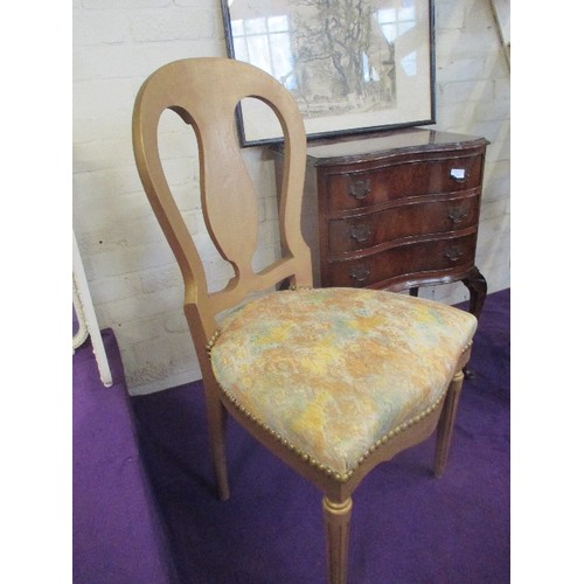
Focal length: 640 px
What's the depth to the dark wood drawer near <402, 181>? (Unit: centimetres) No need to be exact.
179 centimetres

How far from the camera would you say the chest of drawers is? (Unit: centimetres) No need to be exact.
182 centimetres

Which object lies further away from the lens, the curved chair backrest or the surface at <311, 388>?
the curved chair backrest

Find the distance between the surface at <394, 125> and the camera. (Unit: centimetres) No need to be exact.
205 centimetres

